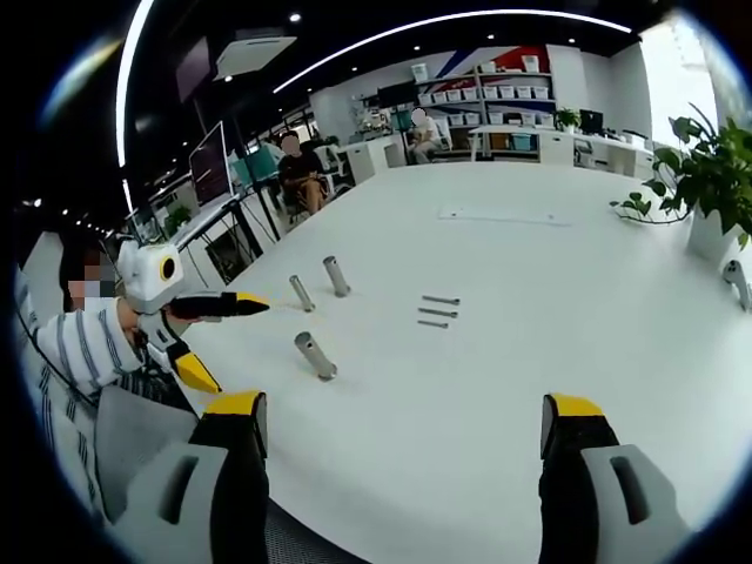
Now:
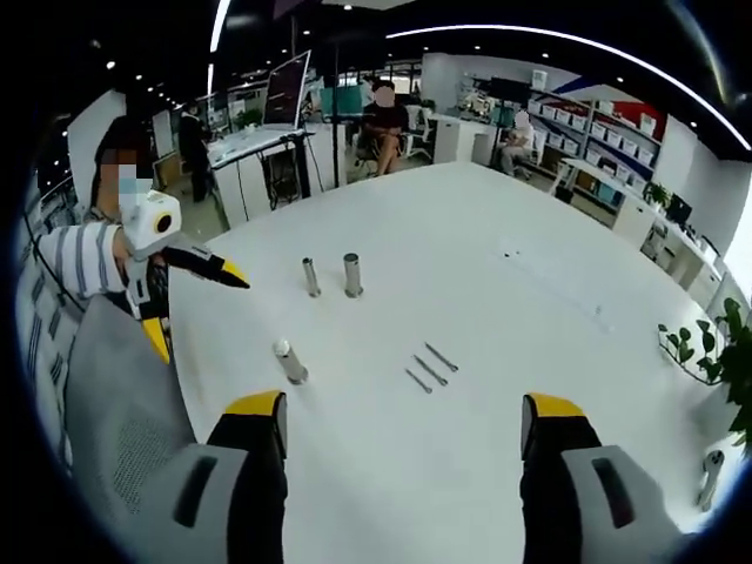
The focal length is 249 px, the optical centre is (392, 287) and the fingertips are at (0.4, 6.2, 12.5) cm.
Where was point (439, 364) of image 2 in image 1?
[442, 305]
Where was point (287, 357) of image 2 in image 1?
[311, 347]
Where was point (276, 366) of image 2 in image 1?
[304, 366]
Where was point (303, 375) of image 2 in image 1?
[333, 370]
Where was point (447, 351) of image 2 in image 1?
[443, 294]
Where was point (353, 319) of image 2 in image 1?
[352, 309]
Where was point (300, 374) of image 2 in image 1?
[328, 369]
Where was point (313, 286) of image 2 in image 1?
[306, 301]
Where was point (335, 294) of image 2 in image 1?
[328, 300]
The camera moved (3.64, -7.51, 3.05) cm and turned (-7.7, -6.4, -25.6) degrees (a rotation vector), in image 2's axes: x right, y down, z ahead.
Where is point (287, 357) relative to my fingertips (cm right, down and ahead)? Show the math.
In image 1: (311, 347)
Lens distortion: too large to triangulate
Depth ~ 21.5 cm
Right of the camera ~ -10.0 cm
Down from the camera ~ 6.7 cm
From the fingertips = (right, down, depth) - fingertips = (-10.0, 6.7, 21.5) - (0.4, 6.2, 12.5) = (-10.4, 0.5, 9.0) cm
Would closing now pinch that exact spot? no
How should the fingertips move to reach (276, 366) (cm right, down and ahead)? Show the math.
In image 1: (304, 366)
Lens distortion: too large to triangulate
Depth ~ 26.5 cm
Right of the camera ~ -13.9 cm
Down from the camera ~ 9.5 cm
From the fingertips = (right, down, depth) - fingertips = (-13.9, 9.5, 26.5) - (0.4, 6.2, 12.5) = (-14.3, 3.3, 14.0) cm
Would closing now pinch that exact spot? no
